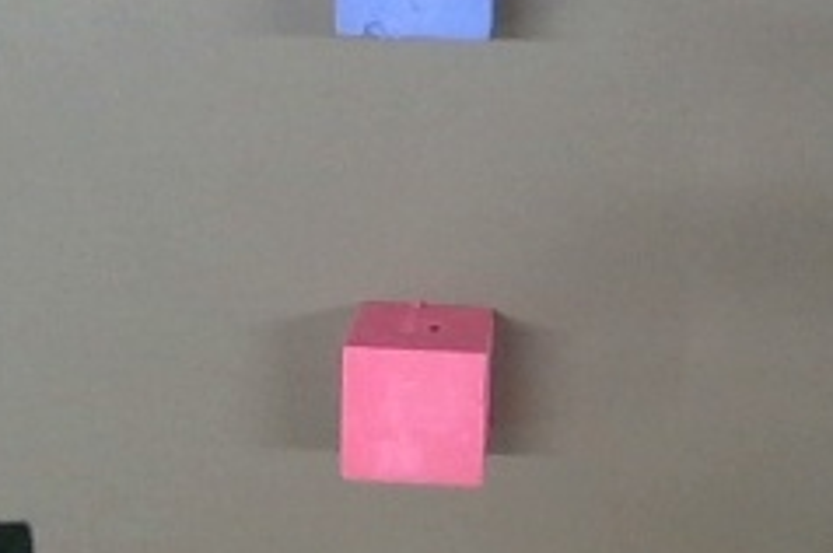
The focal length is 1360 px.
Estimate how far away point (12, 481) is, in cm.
63.4
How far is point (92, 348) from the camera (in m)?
0.623
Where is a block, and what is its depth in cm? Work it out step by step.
Pixel: (414, 362)
Edge pixels: (411, 480), (422, 305)
Size in pixels = sqrt((422 - 411)^2 + (480 - 305)^2) = 175 px
Actual size: about 7.5 cm
Depth = focal length * actual size / size in pixels = 1360 * 7.5 / 175 = 58.3 cm
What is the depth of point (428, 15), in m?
0.538
